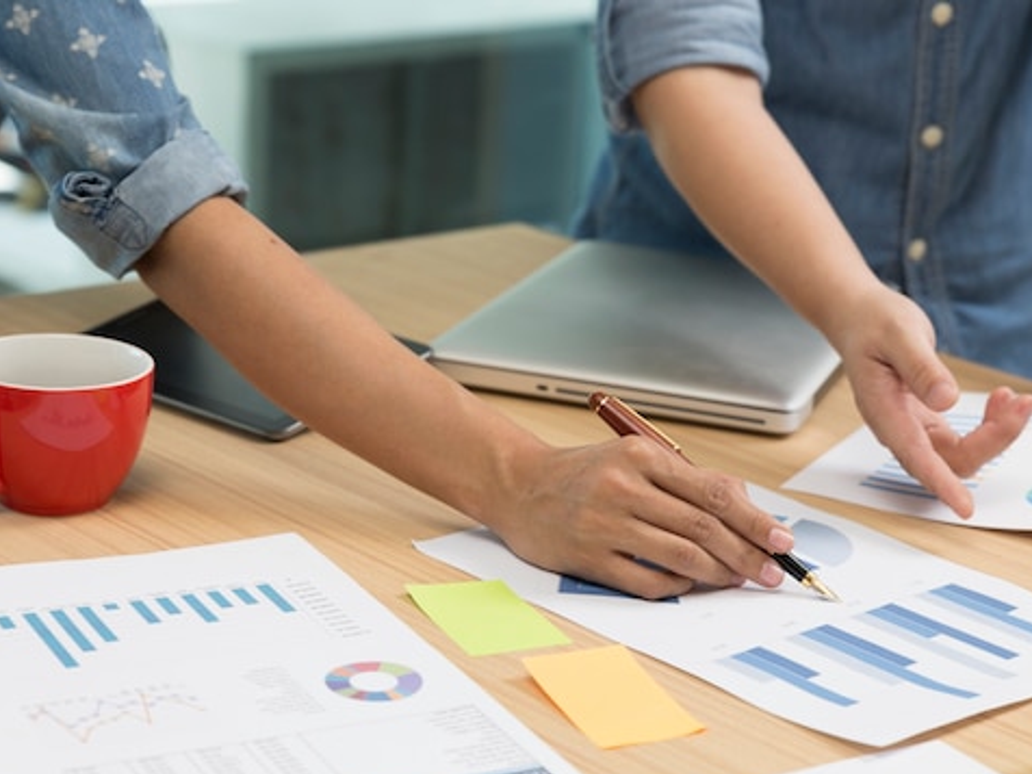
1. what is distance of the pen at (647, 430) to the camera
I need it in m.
1.34 metres
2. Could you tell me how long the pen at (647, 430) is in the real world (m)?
0.15 metres
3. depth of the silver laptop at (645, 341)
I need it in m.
1.54 metres
